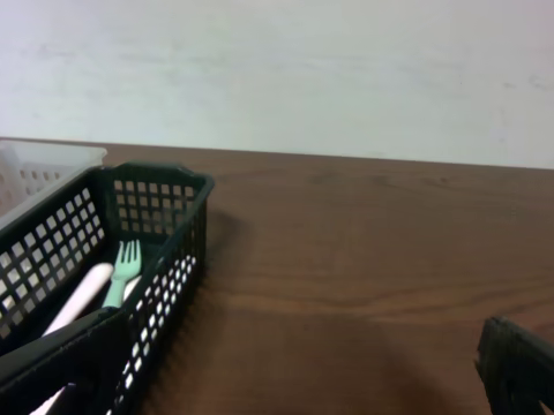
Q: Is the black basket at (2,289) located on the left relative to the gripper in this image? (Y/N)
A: Y
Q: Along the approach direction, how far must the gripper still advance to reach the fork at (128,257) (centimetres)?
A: about 23.7 cm
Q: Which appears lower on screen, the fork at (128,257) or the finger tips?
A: the finger tips
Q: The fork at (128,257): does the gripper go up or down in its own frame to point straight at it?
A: down
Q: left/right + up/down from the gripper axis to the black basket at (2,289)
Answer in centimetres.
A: 22.0 cm to the left, 9.8 cm down
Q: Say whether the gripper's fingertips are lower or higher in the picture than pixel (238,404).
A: higher
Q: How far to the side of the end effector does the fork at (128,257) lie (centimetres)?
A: 17.0 cm to the left
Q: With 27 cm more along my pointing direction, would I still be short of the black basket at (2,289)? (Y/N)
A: N
